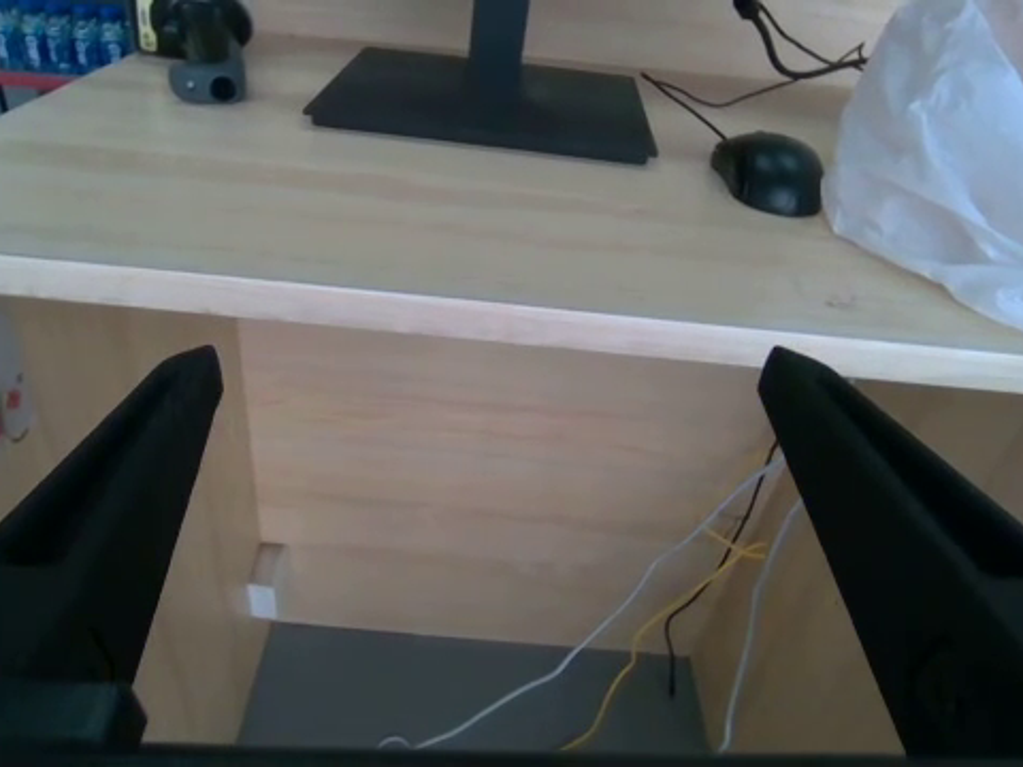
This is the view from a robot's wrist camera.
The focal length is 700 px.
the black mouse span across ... 6.1 centimetres.
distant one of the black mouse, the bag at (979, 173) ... The black mouse.
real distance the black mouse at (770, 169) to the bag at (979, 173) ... 10.1 centimetres.
